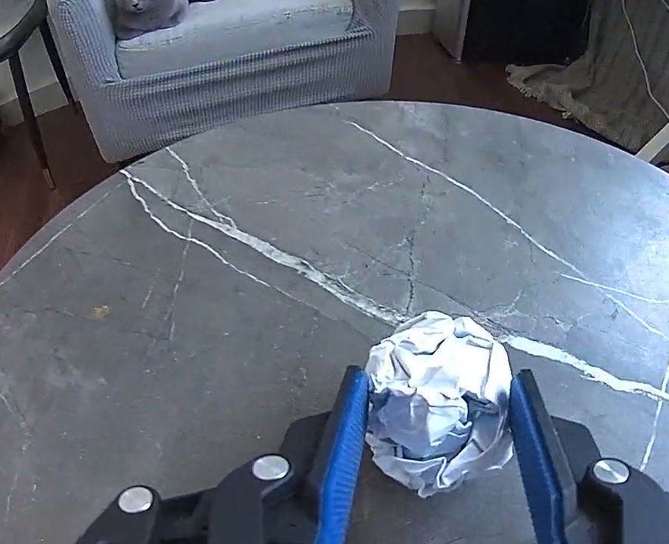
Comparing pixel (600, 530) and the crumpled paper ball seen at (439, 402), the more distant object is the crumpled paper ball seen at (439, 402).
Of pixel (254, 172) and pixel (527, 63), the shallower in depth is pixel (254, 172).
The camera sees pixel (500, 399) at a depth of 11.3 cm.
